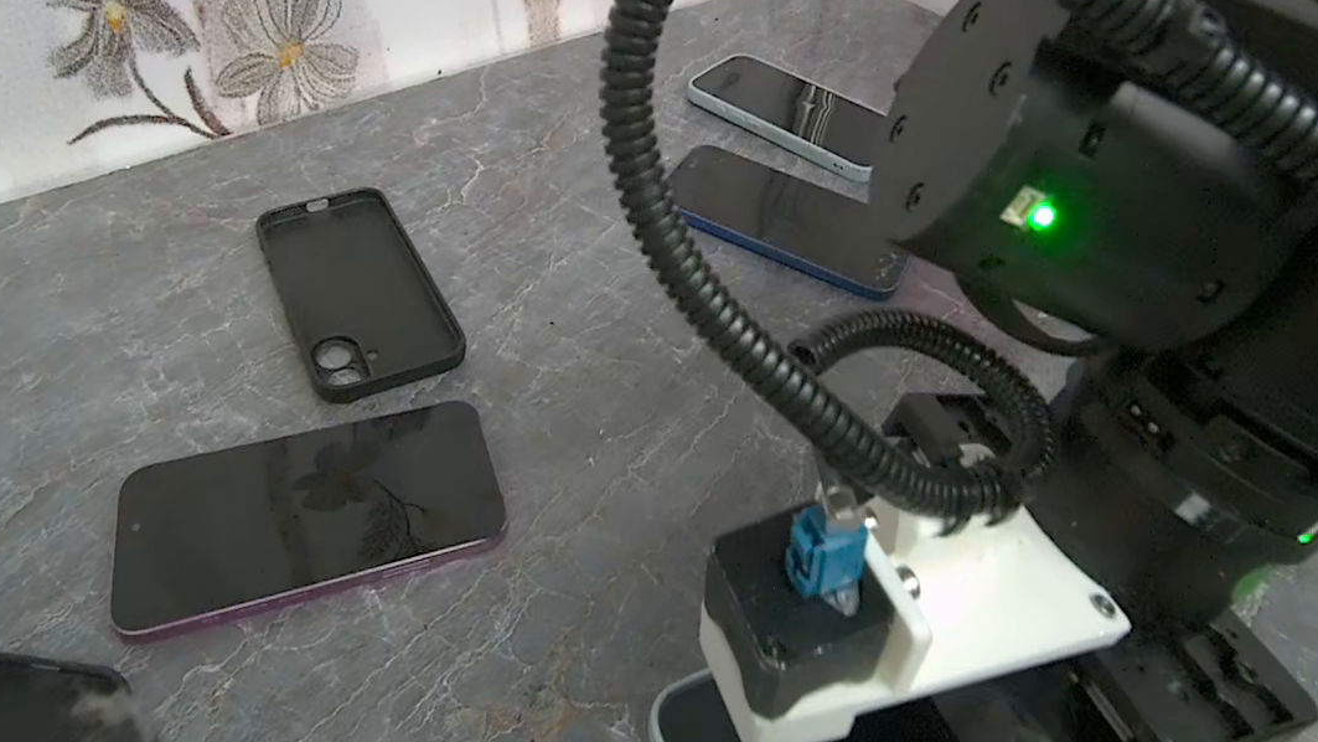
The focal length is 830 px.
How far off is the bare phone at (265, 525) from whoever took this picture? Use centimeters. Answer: It's about 32.5 cm away.
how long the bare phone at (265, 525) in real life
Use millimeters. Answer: That's around 147 mm.
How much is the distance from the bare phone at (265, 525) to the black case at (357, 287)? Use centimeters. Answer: The distance is about 14.2 cm.
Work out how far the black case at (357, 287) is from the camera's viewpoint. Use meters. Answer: Roughly 0.437 m from the viewpoint.
